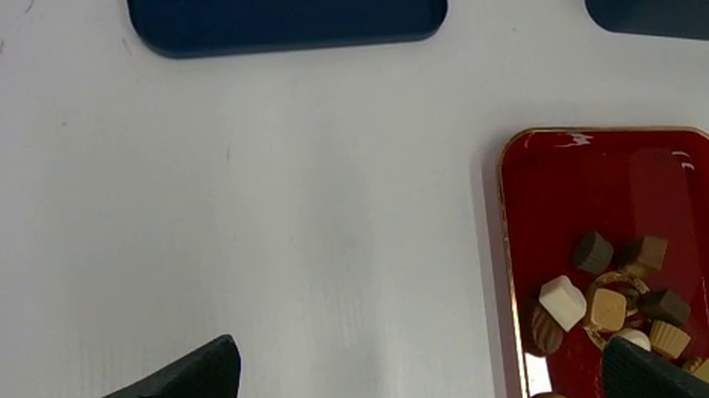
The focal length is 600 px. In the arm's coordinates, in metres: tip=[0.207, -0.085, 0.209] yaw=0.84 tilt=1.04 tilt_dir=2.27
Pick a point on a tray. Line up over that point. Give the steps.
Tray: at (614, 156)
Spot straight below the gripper: (340, 362)
Error right in the picture ≈ 0.179 m
Error up in the picture ≈ 0.138 m
Picture right, in the arm's axes = (cos(yaw), sin(yaw)) = (cos(0.84), sin(0.84)) = (0.667, 0.745)
Picture up, in the arm's axes = (-sin(yaw), cos(yaw)) = (-0.745, 0.667)
Move = error right × picture right + error up × picture up = 0.179 × (0.667, 0.745) + 0.138 × (-0.745, 0.667) = (0.017, 0.225) m
Goal = tip + move = (0.207, -0.085) + (0.017, 0.225) = (0.224, 0.140) m
Distance to move = √(0.017² + 0.225²) = 0.226 m
Lined up already (within 0.02 m)? 0.226 ≥ 0.02, so no
